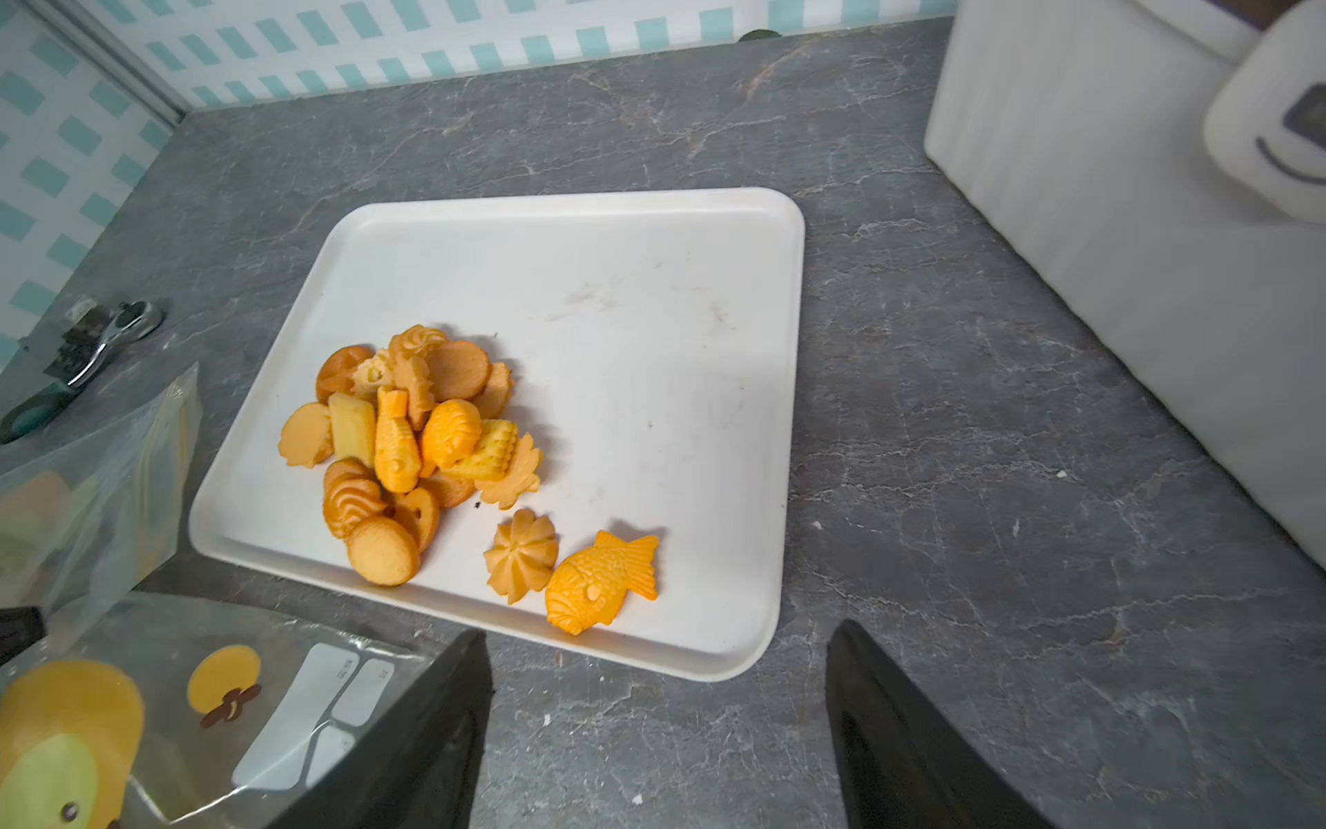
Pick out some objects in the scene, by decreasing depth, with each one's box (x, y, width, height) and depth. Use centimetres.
- round brown cookie: [423, 341, 67, 60], 30.2 cm
- white tray: [189, 189, 615, 491], 29.7 cm
- yellow corn-shaped cookie: [374, 389, 47, 104], 26.4 cm
- yellow corn-shaped cookie: [443, 419, 75, 62], 26.3 cm
- round brown cookie: [347, 515, 72, 71], 25.7 cm
- orange fish-shaped cookie: [545, 531, 114, 104], 23.2 cm

